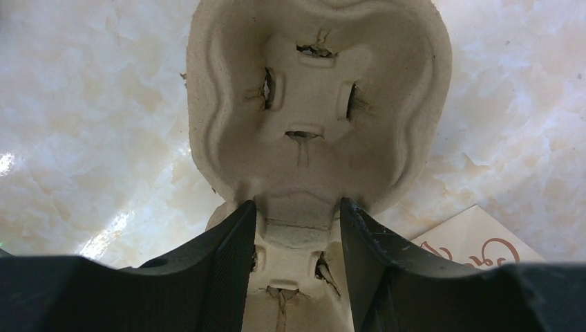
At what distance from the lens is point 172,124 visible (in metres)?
0.202

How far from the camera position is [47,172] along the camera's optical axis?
207 mm

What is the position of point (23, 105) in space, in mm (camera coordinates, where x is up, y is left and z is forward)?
(39, 176, 190)

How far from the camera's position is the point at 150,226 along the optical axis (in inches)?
9.01

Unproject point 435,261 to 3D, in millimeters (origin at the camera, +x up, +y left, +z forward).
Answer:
(-23, -34, 73)

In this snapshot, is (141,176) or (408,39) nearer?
(408,39)

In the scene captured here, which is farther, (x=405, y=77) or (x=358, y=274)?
(x=405, y=77)

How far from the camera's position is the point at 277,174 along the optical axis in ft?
0.490

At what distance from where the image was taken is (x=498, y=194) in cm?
24.2

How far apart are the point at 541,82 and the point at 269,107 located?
196 mm

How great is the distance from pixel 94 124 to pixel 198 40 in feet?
0.426

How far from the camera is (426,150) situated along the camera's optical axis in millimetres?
129

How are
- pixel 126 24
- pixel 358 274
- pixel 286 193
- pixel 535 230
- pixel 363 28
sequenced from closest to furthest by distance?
1. pixel 358 274
2. pixel 363 28
3. pixel 286 193
4. pixel 126 24
5. pixel 535 230

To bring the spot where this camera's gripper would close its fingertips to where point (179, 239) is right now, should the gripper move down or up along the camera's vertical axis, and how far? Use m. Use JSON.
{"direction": "down", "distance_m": 0.039}

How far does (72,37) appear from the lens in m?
0.178

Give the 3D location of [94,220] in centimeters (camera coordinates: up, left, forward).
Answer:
(-4.1, 15.4, 22.3)

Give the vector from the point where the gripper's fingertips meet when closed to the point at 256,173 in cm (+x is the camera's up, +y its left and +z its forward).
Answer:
(1.5, 2.1, -0.1)

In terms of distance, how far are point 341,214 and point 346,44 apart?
0.259 ft

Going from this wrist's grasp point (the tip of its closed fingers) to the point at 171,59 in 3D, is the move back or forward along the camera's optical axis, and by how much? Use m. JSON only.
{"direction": "forward", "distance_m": 0.037}

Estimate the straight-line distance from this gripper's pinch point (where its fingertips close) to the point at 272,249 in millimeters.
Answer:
61

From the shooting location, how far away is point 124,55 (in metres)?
0.184

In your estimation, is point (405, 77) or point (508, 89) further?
point (508, 89)

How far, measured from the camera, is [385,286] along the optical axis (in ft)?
0.228

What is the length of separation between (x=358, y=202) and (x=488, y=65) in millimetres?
147

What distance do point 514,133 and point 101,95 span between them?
0.293 m

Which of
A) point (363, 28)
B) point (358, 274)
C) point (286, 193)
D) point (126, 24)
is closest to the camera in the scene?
point (358, 274)

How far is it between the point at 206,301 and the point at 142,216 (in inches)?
7.32
